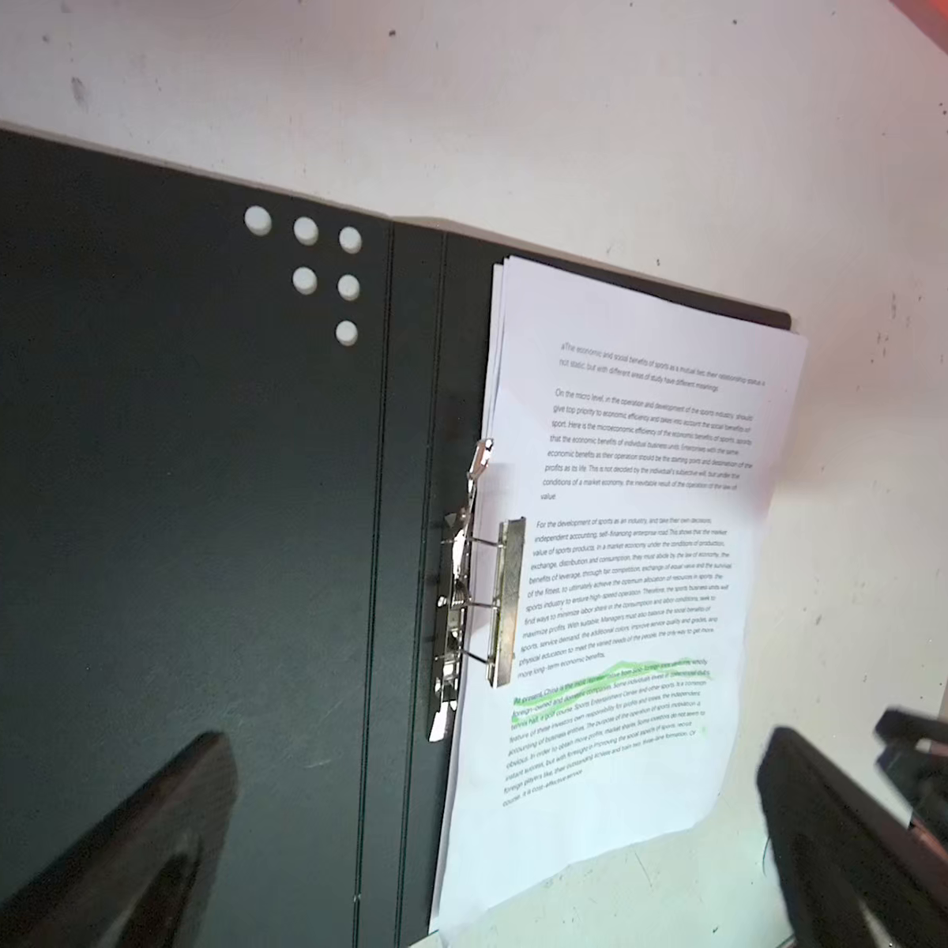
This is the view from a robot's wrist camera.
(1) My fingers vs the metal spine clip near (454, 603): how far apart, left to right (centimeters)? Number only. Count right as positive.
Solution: -1.1
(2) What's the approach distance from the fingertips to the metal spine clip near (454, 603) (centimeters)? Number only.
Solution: 12.3
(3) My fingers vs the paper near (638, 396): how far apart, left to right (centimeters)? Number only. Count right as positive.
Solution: 8.1
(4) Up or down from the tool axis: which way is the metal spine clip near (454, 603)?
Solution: down
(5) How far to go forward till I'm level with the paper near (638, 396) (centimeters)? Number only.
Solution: 19.4
